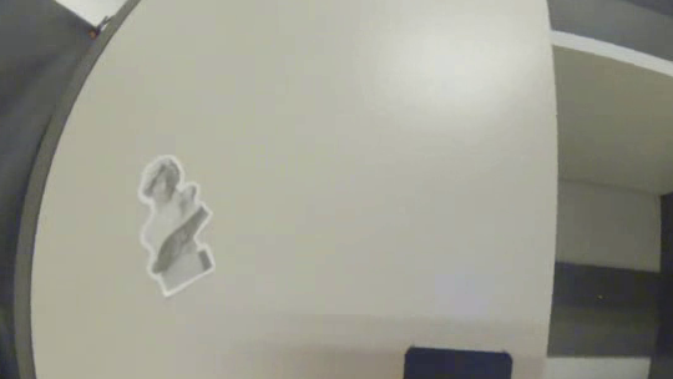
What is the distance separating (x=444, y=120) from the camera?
5.88 inches

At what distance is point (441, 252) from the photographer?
133 millimetres

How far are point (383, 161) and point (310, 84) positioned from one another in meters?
0.053

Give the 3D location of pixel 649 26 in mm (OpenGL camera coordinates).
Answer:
(316, 243, -312)

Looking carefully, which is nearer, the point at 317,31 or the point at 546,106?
the point at 546,106

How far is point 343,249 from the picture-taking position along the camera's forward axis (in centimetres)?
14.0

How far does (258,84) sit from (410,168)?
0.272 feet

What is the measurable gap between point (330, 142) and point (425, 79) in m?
0.049

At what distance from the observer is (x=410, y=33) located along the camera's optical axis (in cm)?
16.8

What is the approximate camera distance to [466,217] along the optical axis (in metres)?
0.135

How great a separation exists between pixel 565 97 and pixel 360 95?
0.183 metres

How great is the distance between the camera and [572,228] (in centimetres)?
40.8

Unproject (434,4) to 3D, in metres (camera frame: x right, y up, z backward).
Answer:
(0.039, 0.106, -0.173)

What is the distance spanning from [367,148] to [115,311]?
0.135m

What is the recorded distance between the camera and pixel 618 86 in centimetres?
21.9

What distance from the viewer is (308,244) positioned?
0.144 metres

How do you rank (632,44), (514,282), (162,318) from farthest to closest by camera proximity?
(632,44), (162,318), (514,282)

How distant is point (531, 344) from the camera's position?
0.115m

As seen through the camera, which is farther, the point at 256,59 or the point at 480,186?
the point at 256,59

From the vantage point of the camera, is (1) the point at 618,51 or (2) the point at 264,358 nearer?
(2) the point at 264,358

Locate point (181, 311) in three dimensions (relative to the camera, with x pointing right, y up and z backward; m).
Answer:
(-0.065, -0.050, -0.147)

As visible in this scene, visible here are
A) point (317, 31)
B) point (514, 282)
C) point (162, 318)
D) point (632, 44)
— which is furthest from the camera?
point (632, 44)

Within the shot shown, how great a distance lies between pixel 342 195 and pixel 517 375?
0.323ft
